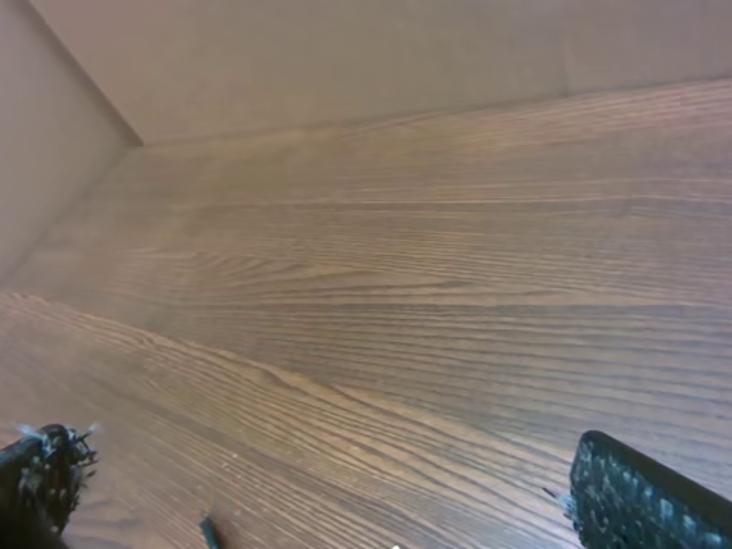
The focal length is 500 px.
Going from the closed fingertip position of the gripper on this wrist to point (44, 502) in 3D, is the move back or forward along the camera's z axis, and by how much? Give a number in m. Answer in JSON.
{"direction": "back", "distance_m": 0.018}

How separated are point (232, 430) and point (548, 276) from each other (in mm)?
294

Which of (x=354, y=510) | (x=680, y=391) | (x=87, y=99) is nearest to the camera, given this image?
(x=680, y=391)

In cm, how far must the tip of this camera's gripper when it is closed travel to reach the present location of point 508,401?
27.9

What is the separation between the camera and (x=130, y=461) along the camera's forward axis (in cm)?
45.1

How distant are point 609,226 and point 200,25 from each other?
0.59 m

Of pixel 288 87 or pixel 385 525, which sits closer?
pixel 385 525

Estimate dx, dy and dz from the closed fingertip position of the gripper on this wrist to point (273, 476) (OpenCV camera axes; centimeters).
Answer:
(-6.6, 12.3, 28.8)

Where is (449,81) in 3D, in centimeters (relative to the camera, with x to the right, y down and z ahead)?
(9.6, -22.5, 58.3)

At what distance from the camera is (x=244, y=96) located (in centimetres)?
75.1

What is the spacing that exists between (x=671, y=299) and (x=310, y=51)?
50.1cm

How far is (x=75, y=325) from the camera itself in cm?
64.9

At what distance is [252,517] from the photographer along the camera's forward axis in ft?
1.20

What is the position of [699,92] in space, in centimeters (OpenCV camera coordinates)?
(30.0, -16.5, 46.3)

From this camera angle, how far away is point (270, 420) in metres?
0.42

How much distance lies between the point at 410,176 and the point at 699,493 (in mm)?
504

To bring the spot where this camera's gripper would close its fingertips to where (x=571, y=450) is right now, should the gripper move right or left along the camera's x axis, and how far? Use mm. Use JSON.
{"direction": "right", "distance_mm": 132}

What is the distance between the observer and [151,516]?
1.321ft

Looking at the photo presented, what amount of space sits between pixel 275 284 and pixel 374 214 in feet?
0.43

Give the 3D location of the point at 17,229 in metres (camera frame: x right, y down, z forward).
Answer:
(-0.643, -0.083, 0.868)

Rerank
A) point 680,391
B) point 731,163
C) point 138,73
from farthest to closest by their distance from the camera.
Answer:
point 138,73 → point 731,163 → point 680,391

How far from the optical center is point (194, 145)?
886 mm

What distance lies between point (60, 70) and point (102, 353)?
63.6 cm

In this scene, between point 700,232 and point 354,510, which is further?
point 700,232

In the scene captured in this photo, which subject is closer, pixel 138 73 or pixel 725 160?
pixel 725 160

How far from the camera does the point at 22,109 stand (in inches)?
33.70

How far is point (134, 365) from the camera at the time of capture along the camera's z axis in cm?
54.1
